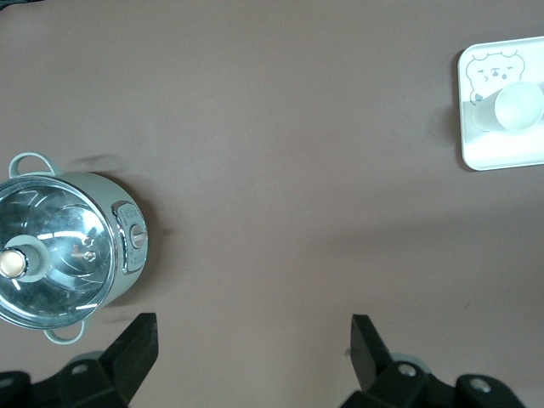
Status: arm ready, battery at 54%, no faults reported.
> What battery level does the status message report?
The battery is at 54%.
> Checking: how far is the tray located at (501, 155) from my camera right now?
59.6 cm
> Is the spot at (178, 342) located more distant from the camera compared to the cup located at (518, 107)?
Yes
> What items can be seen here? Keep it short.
Electric pot with lid, tray, cup, black gripper parts
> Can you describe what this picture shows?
The view looks down on a plain beige-grey surface with an electric pot with a clear lid on the left and a white tray holding a white cup at the upper right. Two black gripper parts reach in from the bottom edge. Most of the surface between them is empty.
